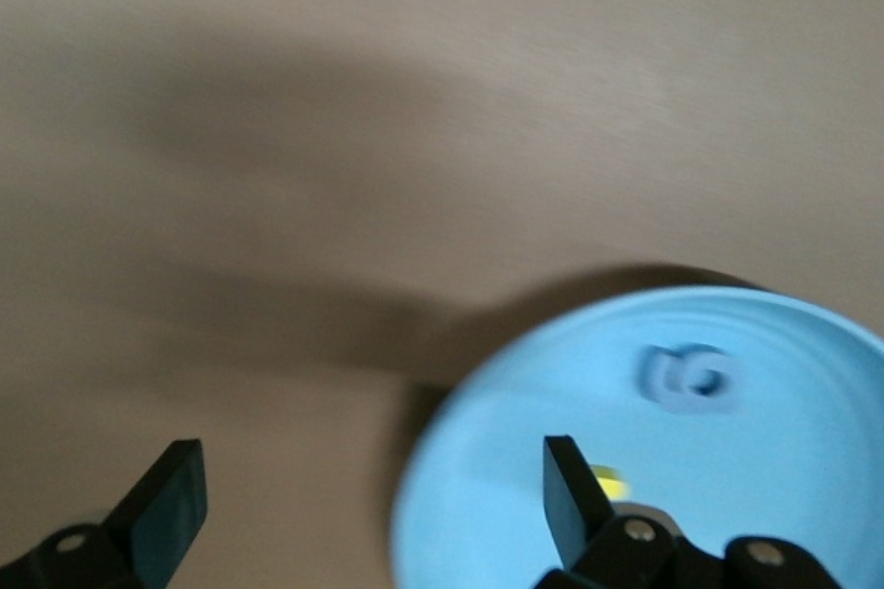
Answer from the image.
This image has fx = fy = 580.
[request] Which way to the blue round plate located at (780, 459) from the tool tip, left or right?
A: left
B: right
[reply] B
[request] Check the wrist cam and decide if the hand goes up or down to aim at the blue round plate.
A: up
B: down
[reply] B
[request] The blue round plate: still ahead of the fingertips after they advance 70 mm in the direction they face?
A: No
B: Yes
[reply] A
